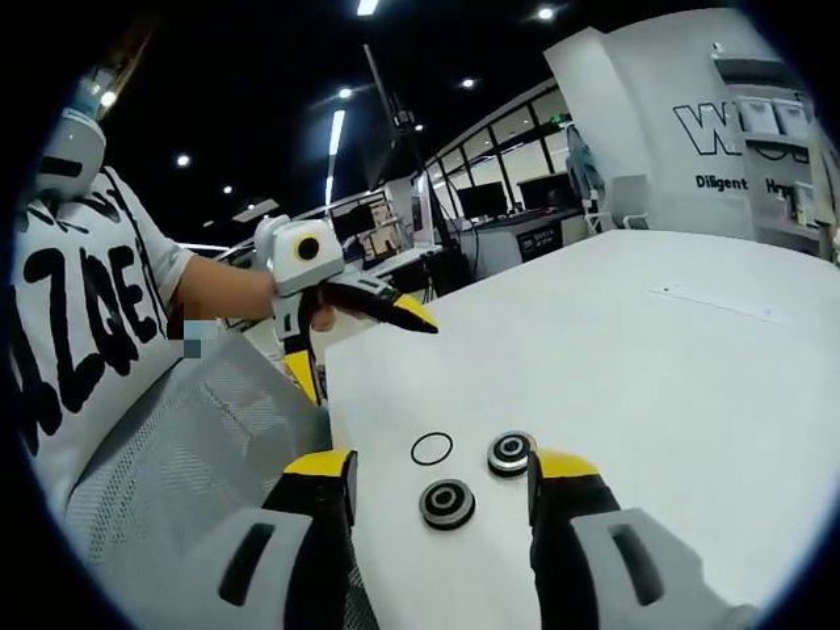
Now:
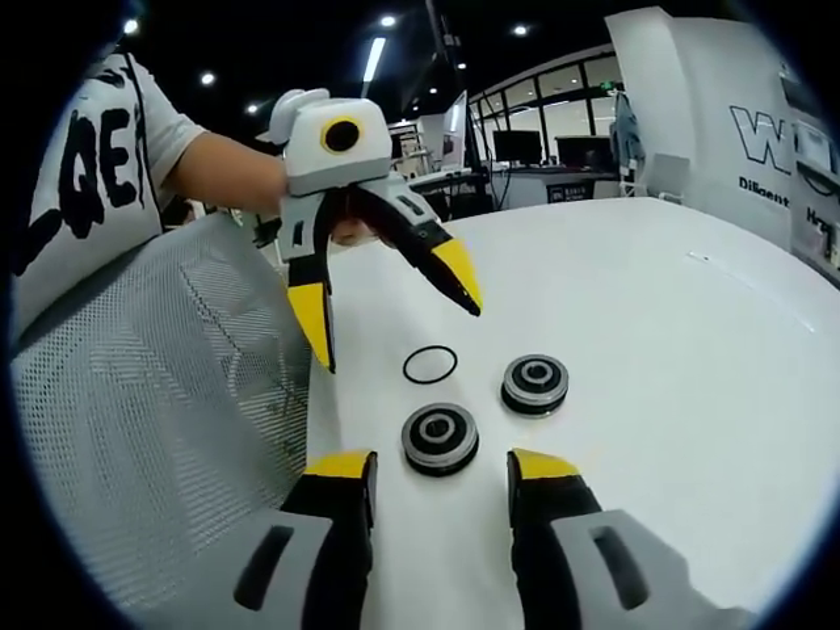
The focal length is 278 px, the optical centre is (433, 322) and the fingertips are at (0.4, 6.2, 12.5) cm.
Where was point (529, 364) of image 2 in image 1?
[508, 441]
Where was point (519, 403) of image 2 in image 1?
[504, 471]
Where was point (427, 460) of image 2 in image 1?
[439, 519]
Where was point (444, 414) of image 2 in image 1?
[447, 487]
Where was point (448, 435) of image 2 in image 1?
[452, 501]
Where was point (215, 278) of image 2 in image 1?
[235, 390]
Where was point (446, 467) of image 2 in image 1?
[453, 522]
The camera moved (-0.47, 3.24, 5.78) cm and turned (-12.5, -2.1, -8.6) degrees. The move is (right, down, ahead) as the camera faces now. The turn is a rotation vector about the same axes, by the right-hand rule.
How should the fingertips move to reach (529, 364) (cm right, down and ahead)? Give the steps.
In image 1: (508, 441)
Lens distortion: small
Corrected for the turn = (508, 441) rotated by (12.5, 2.1, 8.6) degrees = (500, 385)
Disparity in x = 500 - 529 = -29 px
Pixels from centre = 500 - 433 = 67 px
Depth = (focal length * move right - pixels from centre * move ahead) / disparity = (278 * (-0.47) - 67 * 5.78) / (-29) = (-130.66 - 387.26) / (-29) = -517.92 / (-29) = 17.9 cm
Right of the camera ~ 6.5 cm
Down from the camera ~ 2.9 cm
Offset = (right, down, depth) - fingertips = (6.5, 2.9, 17.9) - (0.4, 6.2, 12.5) = (6.1, -3.3, 5.4) cm
Between the fingers? no
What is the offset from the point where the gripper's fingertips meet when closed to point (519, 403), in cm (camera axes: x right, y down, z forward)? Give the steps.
In image 1: (504, 471)
Lens distortion: significant, but it mostly cancels in the depth
Corrected for the turn = (504, 471) rotated by (12.5, 2.1, 8.6) degrees = (491, 410)
Disparity in x = 491 - 519 = -28 px
Pixels from centre = 491 - 433 = 58 px
Depth = (focal length * move right - pixels from centre * move ahead) / disparity = (278 * (-0.47) - 58 * 5.78) / (-28) = (-130.66 - 335.24) / (-28) = -465.9 / (-28) = 16.6 cm
Right of the camera ~ 5.4 cm
Down from the camera ~ 5.2 cm
Offset = (right, down, depth) - fingertips = (5.4, 5.2, 16.6) - (0.4, 6.2, 12.5) = (5.0, -1.0, 4.1) cm
Between the fingers? no
